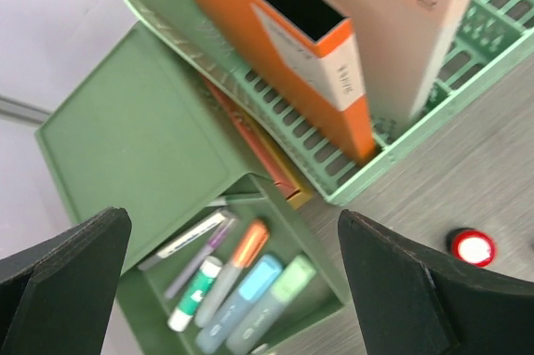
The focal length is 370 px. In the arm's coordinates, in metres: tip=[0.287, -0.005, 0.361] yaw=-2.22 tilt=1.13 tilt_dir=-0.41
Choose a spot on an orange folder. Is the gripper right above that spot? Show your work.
Orange folder: pixel (294, 39)
Going straight down, the gripper lands at: (359, 236)
Error right in the picture: about 0.018 m, after correcting for the viewing angle (in raw pixels, the point is left of the landing spot)
Error up in the picture: about 0.098 m
Picture right, in the arm's axes = (cos(yaw), sin(yaw)) = (cos(-2.22), sin(-2.22)) = (-0.605, -0.797)
Picture up, in the arm's axes = (-sin(yaw), cos(yaw)) = (0.797, -0.605)
Move = error right * picture right + error up * picture up = 0.018 * (-0.605, -0.797) + 0.098 * (0.797, -0.605) = (0.067, -0.074) m
Target = tip + move = (0.287, -0.005) + (0.067, -0.074) = (0.354, -0.079) m
Distance to move = sqrt(0.067^2 + (-0.074)^2) = 0.100 m
Lined up (within 0.02 m)? 0.100 >= 0.02, so no
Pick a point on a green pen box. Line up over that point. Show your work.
Green pen box: pixel (141, 143)
Going straight down, the gripper lands at: (359, 236)
Error right in the picture: about -0.159 m
Error up in the picture: about 0.084 m
Picture right, in the arm's axes = (cos(yaw), sin(yaw)) = (cos(-2.22), sin(-2.22)) = (-0.605, -0.797)
Picture up, in the arm's axes = (-sin(yaw), cos(yaw)) = (0.797, -0.605)
Move = error right * picture right + error up * picture up = -0.159 * (-0.605, -0.797) + 0.084 * (0.797, -0.605) = (0.163, 0.076) m
Target = tip + move = (0.287, -0.005) + (0.163, 0.076) = (0.450, 0.071) m
Distance to move = sqrt(0.163^2 + 0.076^2) = 0.180 m
Lined up to begin with (within 0.02 m)? 0.180 >= 0.02, so no
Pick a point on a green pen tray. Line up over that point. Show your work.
Green pen tray: pixel (497, 36)
Going straight down, the gripper lands at: (359, 236)
Error right in the picture: about 0.161 m
Error up in the picture: about 0.200 m
Picture right, in the arm's axes = (cos(yaw), sin(yaw)) = (cos(-2.22), sin(-2.22)) = (-0.605, -0.797)
Picture up, in the arm's axes = (-sin(yaw), cos(yaw)) = (0.797, -0.605)
Move = error right * picture right + error up * picture up = 0.161 * (-0.605, -0.797) + 0.200 * (0.797, -0.605) = (0.062, -0.249) m
Target = tip + move = (0.287, -0.005) + (0.062, -0.249) = (0.349, -0.254) m
Distance to move = sqrt(0.062^2 + (-0.249)^2) = 0.257 m
Lined up to begin with (within 0.02 m)? 0.257 >= 0.02, so no
